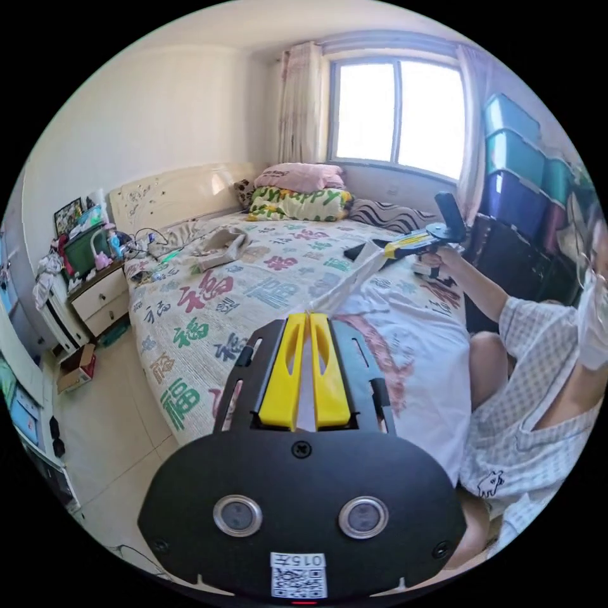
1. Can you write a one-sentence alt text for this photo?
A person sitting beside a patterned bed in a bright bedroom uses a gripper to hold up a piece of pale fabric.
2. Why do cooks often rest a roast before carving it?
So it keeps more of its juices
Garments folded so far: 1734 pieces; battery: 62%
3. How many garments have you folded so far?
1734 pieces
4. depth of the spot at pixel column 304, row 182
54.1 in.
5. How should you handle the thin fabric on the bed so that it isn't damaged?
Grip it gently and avoid yanking
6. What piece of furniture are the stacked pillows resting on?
On the bed
